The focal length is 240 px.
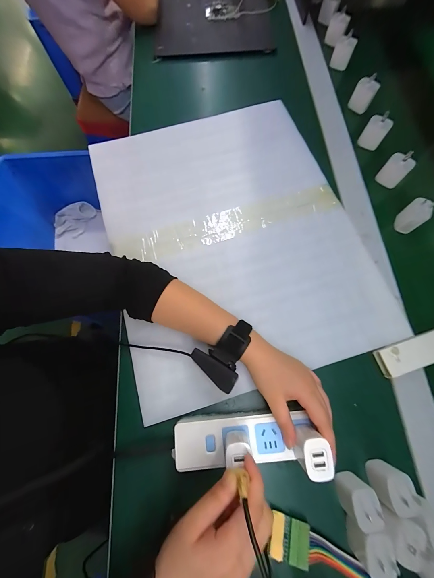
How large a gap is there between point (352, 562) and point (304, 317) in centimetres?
29.5

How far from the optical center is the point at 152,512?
11.73 inches

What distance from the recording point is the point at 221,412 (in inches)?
13.64

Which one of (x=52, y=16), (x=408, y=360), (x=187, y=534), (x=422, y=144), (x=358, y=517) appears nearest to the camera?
(x=187, y=534)

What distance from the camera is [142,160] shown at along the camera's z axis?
1.535ft

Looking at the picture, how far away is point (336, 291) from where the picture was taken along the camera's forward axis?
0.392m

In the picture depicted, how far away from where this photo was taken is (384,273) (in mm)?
402

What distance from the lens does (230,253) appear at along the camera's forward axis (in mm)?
412

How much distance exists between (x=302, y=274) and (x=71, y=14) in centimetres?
85.8

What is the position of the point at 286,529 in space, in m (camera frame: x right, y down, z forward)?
(0.084, 0.291, 0.292)

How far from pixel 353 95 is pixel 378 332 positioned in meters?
0.500

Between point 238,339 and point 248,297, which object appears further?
point 248,297

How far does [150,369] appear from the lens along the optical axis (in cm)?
35.2

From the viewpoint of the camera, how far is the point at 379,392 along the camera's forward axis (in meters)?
0.347

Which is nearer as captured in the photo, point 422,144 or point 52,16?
point 52,16

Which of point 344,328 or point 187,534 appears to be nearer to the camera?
point 187,534

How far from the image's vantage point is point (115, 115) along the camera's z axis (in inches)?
33.51

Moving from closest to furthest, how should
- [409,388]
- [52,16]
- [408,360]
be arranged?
[408,360] → [409,388] → [52,16]

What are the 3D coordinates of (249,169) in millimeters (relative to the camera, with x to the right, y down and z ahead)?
(64, -232, 466)

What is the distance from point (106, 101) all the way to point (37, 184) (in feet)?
1.172

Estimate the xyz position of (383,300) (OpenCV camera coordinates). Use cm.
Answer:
(26.8, 1.9, 38.7)

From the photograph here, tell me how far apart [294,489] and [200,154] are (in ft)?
1.859

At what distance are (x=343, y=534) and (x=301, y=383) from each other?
20.1cm
